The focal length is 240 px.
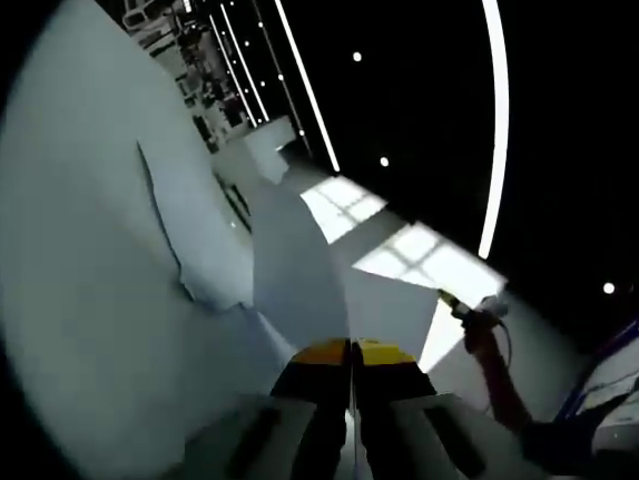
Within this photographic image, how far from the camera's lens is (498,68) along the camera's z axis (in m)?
0.961

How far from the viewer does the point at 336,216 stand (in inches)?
163.42

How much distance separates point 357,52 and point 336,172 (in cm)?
312.2

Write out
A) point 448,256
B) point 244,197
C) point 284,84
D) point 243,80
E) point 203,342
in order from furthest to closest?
point 243,80 → point 284,84 → point 448,256 → point 244,197 → point 203,342

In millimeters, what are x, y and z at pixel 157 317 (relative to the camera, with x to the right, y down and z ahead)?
(-86, 41, 97)

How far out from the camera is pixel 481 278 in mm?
2366

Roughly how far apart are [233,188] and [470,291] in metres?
2.699

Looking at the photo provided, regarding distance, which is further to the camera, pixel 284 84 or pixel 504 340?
pixel 284 84

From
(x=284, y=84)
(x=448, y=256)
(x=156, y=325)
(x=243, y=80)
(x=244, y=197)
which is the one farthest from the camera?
(x=243, y=80)

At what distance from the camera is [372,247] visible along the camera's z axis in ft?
11.114

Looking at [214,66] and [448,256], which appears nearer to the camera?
[448,256]

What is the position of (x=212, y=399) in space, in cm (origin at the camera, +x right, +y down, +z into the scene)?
(-5.8, 8.2, 9.2)

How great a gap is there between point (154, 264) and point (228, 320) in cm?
8.8

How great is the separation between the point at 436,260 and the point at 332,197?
2.473 m

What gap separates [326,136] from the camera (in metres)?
4.196

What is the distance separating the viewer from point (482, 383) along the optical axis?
156.2 cm

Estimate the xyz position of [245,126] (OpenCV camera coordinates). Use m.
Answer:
(-2.201, -3.191, 5.952)

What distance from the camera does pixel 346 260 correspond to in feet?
11.095

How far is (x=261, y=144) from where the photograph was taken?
101.5 centimetres

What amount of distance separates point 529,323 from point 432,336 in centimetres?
118.8

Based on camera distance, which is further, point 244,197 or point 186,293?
point 244,197

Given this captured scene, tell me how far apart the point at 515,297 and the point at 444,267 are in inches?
41.09

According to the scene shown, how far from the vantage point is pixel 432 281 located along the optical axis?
264.0 cm
